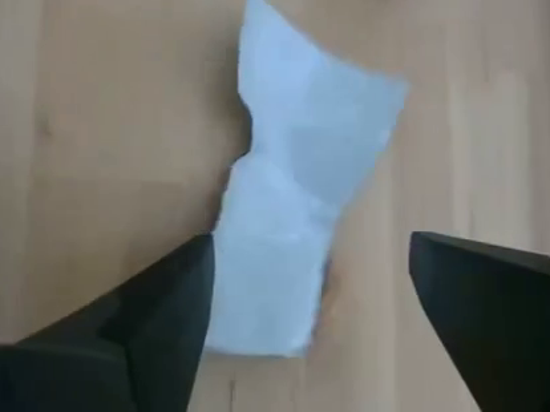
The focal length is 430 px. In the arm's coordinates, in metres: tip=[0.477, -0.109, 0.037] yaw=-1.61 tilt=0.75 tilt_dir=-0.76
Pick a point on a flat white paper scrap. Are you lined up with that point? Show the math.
Flat white paper scrap: pixel (295, 233)
Spot straight below the gripper: (246, 249)
Error right in the picture ≈ 0.019 m
Error up in the picture ≈ 0.006 m
Picture right, in the arm's axes = (cos(yaw), sin(yaw)) = (cos(-1.61), sin(-1.61)) = (-0.039, -0.999)
Picture up, in the arm's axes = (-sin(yaw), cos(yaw)) = (0.999, -0.039)
Move = error right × picture right + error up × picture up = 0.019 × (-0.039, -0.999) + 0.006 × (0.999, -0.039) = (0.005, -0.019) m
New position = tip + move = (0.477, -0.109) + (0.005, -0.019) = (0.482, -0.128) m
Distance to move = √(0.005² + (-0.019)²) = 0.01965 m
Lined up (within 0.02 m)? 0.01965 < 0.02, so yes
